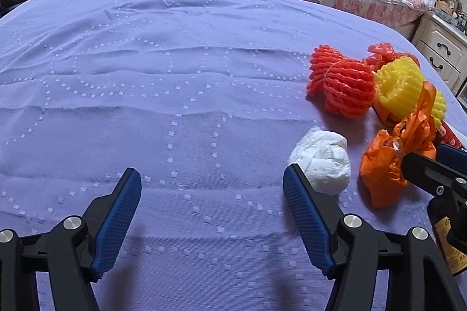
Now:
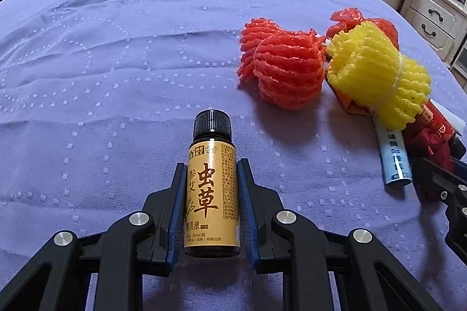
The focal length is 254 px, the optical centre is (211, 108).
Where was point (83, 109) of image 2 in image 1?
[177, 103]
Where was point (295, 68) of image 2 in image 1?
[359, 87]
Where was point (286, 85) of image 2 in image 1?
[351, 99]
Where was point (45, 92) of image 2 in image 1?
[132, 83]
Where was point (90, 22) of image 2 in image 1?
[160, 26]
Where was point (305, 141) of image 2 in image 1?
[358, 142]
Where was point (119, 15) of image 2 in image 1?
[188, 24]
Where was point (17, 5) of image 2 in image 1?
out of view
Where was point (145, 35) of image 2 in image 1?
[219, 46]
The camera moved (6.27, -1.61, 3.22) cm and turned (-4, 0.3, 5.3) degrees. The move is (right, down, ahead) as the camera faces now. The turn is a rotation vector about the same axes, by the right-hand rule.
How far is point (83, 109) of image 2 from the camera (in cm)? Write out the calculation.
Same point in image 1: (177, 103)
Lens distortion: too large to triangulate
Estimated depth ≈ 16.3 cm
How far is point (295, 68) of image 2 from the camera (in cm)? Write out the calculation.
Same point in image 1: (359, 87)
Lens distortion: too large to triangulate
Estimated depth ≈ 13.7 cm
